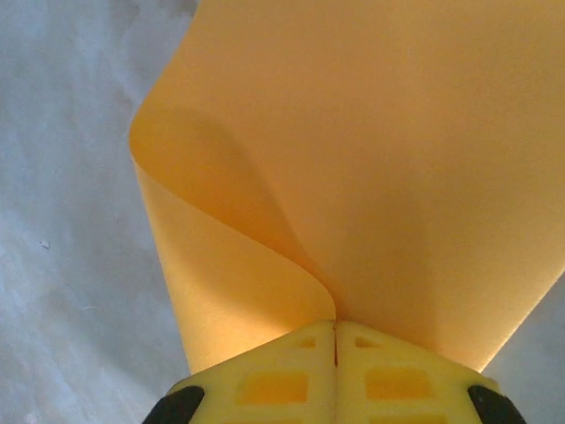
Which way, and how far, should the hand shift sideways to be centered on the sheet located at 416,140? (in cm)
right by 1.6 centimetres

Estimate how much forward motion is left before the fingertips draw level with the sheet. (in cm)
0.7 centimetres

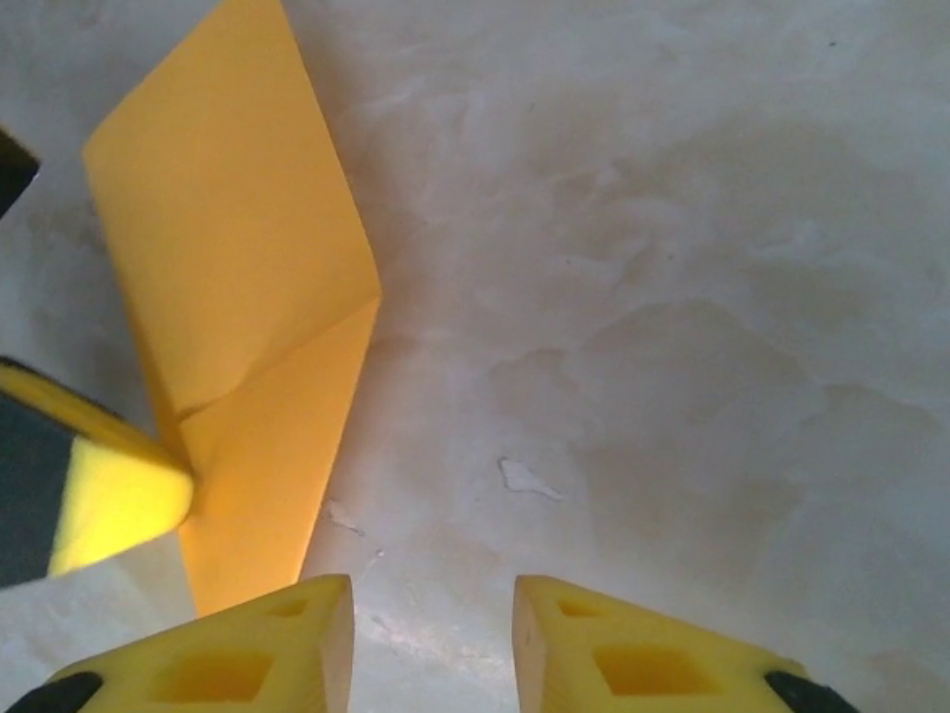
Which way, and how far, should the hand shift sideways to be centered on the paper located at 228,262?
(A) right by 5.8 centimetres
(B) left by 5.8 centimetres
(B) left by 5.8 centimetres

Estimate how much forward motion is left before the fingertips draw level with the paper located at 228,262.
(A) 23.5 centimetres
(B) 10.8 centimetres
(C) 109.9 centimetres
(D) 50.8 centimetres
(B) 10.8 centimetres

